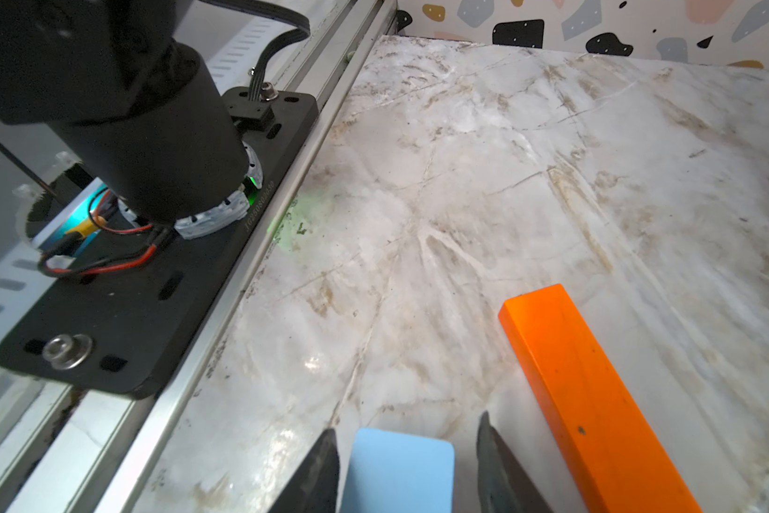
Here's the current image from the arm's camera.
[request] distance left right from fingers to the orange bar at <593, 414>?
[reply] Right by 0.064 meters
